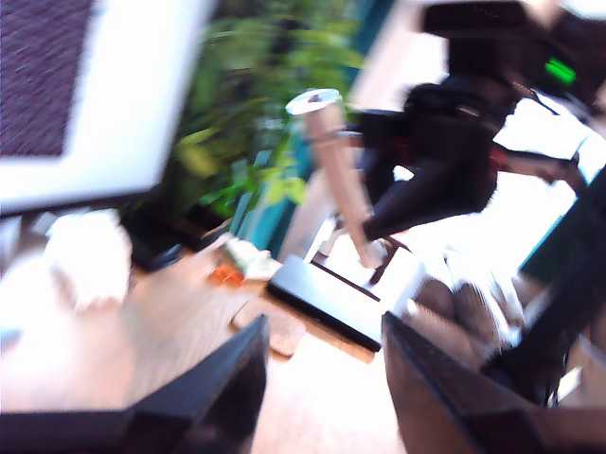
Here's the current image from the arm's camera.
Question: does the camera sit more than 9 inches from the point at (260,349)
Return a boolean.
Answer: False

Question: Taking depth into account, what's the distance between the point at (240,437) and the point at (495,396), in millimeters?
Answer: 58 millimeters

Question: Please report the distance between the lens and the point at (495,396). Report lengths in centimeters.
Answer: 8.2 centimeters

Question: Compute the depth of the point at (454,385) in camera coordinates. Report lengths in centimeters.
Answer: 8.7 centimeters

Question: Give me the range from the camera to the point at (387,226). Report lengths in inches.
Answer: 9.3 inches

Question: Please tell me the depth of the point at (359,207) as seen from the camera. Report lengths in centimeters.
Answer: 23.7 centimeters

